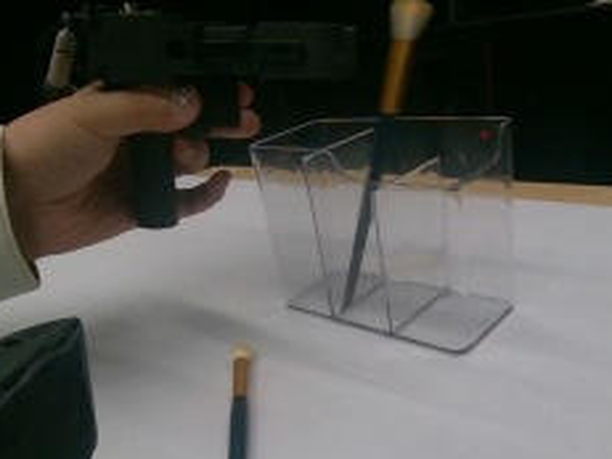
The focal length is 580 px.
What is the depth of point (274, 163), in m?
0.31
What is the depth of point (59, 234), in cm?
30.9
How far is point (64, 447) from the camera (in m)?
0.07
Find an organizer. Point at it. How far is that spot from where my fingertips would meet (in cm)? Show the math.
Where the fingertips would meet: pixel (365, 330), depth: about 11.2 cm
Organizer: pixel (385, 187), depth: about 26.3 cm
Ahead = object depth - fingertip depth = 26.3 - 11.2 = 15.1 cm
Right of the fingertips: about 2.1 cm
Down from the fingertips: about -5.7 cm
Distance = sqrt(ahead^2 + right^2 + down^2) = sqrt(15.1^2 + 2.1^2 + (-5.7)^2) = 16.3 cm
